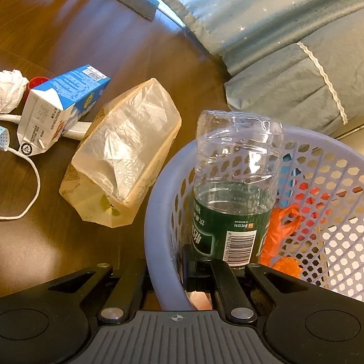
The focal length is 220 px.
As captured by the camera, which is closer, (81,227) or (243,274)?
(243,274)

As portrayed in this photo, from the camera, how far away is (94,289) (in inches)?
2.55

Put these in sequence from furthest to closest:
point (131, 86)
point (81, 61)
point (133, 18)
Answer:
point (133, 18) > point (131, 86) > point (81, 61)

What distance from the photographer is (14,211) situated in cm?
15.1

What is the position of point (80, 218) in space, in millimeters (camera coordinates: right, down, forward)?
(-100, 35, 199)

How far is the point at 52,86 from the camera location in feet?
0.502

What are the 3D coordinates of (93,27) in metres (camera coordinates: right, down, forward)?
(-0.177, -0.317, 0.341)

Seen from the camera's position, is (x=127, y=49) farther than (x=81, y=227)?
Yes

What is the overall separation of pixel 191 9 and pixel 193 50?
234mm

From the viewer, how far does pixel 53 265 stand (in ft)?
0.524

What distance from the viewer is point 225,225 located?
12.2 cm

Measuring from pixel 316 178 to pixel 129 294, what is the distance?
0.678 feet

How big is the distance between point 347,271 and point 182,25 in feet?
3.399

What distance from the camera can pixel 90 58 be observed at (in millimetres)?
301

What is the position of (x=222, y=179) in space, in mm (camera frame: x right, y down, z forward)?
(22, -2, 120)

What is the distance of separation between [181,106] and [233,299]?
44.2 centimetres

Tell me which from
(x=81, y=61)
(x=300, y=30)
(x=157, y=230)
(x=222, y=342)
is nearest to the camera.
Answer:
(x=222, y=342)

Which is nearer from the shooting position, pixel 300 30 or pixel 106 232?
pixel 106 232

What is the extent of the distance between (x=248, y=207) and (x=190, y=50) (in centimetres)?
77.4

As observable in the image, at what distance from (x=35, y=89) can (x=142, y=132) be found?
0.321ft

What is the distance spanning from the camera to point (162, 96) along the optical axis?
0.538 feet

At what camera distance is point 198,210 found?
128 mm

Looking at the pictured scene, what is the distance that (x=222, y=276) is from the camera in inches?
3.03
